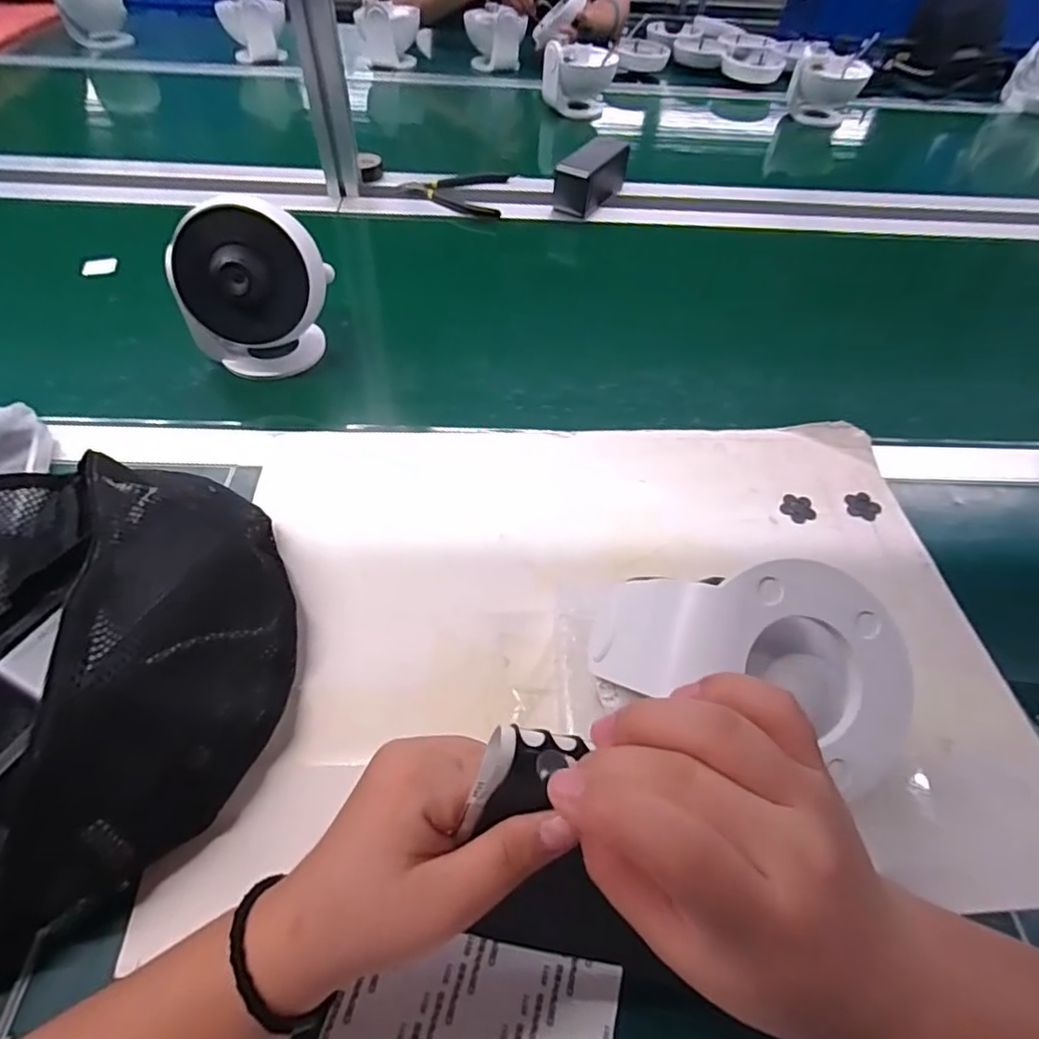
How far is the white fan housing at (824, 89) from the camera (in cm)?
102.4
